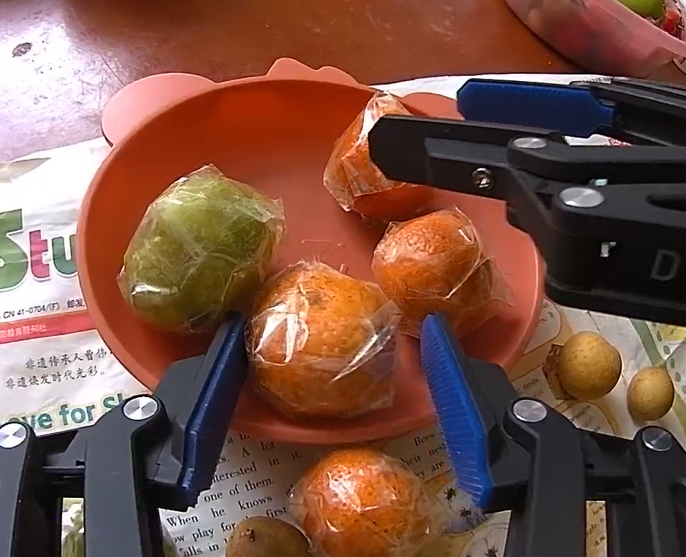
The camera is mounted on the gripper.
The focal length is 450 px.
[request] Tell me which of the surface at x=613, y=258 and the surface at x=293, y=388 sits nearer to the lens.
[reply] the surface at x=613, y=258
[request] Depth comparison between the surface at x=12, y=162 and the surface at x=443, y=79: which is farther?
[reply] the surface at x=443, y=79
[request] Depth reading at the surface at x=325, y=198?
[reply] ~17.3 cm
